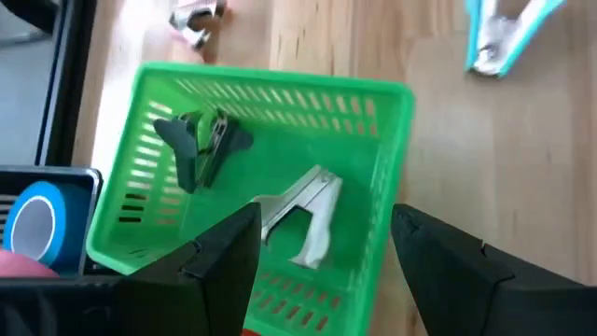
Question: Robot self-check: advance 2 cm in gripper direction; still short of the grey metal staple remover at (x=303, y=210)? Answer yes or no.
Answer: yes

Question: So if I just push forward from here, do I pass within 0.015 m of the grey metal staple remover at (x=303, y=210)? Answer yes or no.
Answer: no

